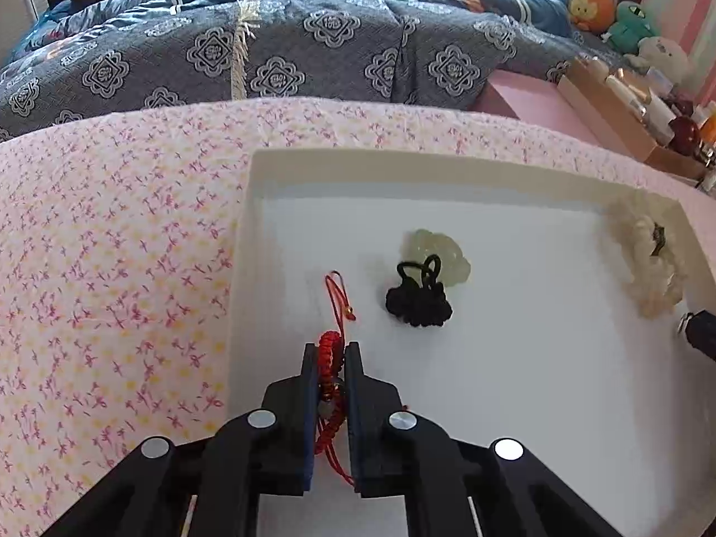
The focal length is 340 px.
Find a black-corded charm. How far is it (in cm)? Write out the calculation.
Pixel: (421, 305)
Opposite edges: (408, 261), (422, 326)
Size in pixels = sqrt((422 - 408)^2 + (326 - 261)^2) = 66 px
Real size: about 2.8 cm
Distance from the camera = focal length * real size / size in pixels = 340 * 2.8 / 66 = 14.4 cm
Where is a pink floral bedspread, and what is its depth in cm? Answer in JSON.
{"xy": [69, 336], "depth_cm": 13.2}
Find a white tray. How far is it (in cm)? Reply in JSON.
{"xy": [545, 356], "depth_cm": 13.9}
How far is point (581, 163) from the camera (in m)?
0.22
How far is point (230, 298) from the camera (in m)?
0.15
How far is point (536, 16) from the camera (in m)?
0.55
